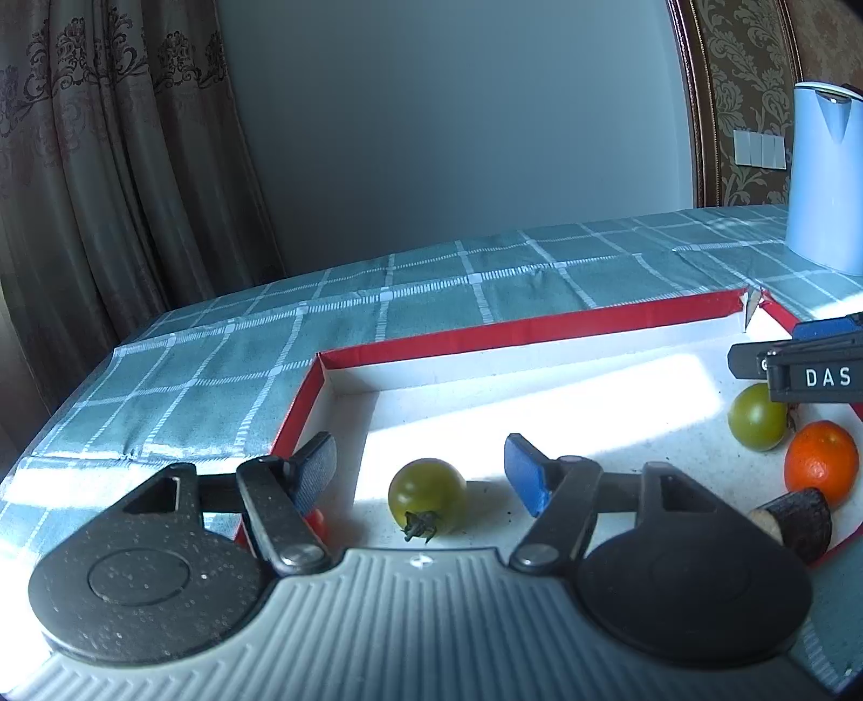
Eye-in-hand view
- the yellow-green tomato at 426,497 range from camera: 14.6 centimetres
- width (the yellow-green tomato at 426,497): 3.2 centimetres
